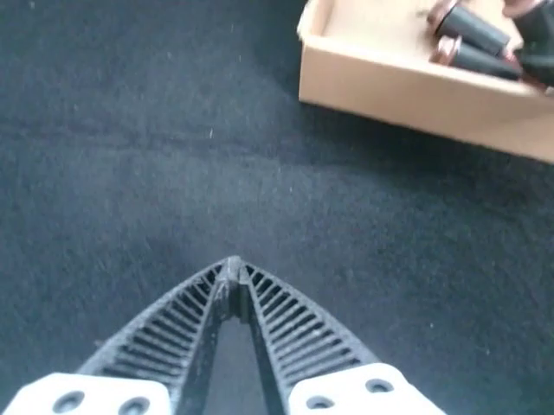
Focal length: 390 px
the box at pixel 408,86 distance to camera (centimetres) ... 17.5
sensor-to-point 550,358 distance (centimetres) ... 15.8
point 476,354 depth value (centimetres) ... 15.8
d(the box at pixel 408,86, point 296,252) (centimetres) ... 8.9
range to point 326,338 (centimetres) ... 9.1
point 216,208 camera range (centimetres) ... 17.9
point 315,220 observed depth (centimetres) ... 17.9
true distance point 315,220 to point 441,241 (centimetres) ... 5.7
